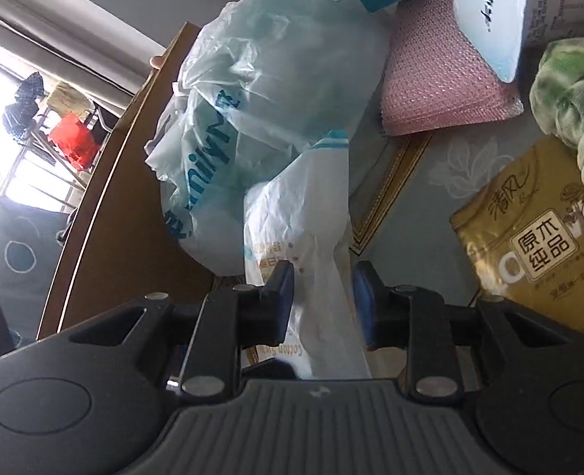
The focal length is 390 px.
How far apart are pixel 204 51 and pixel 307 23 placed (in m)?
0.08

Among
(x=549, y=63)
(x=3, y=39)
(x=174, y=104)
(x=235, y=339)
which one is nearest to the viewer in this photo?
(x=235, y=339)

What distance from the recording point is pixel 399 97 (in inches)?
7.71

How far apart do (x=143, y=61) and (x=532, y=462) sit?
2.06 m

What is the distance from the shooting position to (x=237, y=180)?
22.8 cm

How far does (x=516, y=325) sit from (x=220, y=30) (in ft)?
0.79

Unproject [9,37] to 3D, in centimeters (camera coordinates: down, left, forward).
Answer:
(-92.2, 144.5, 140.8)

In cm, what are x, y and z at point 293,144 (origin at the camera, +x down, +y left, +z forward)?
(-5.3, -0.1, 22.1)

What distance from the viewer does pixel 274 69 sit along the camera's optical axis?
0.21 meters

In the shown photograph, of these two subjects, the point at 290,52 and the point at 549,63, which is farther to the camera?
the point at 290,52

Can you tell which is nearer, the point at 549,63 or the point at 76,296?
the point at 549,63

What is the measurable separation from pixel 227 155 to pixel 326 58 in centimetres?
8.2

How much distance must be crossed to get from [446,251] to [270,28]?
0.16 m

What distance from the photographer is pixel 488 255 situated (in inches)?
5.15

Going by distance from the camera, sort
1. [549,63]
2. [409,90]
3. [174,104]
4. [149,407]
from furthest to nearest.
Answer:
[174,104], [409,90], [549,63], [149,407]

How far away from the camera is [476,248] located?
0.446ft

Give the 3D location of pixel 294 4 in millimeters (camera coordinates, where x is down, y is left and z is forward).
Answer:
(-139, 1, 208)

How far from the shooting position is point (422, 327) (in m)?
0.08

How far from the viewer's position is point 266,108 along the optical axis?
218 millimetres

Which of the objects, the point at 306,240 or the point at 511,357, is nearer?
the point at 511,357

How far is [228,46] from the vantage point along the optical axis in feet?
0.75

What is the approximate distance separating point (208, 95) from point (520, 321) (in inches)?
8.41

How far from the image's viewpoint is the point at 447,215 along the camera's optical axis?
0.557ft
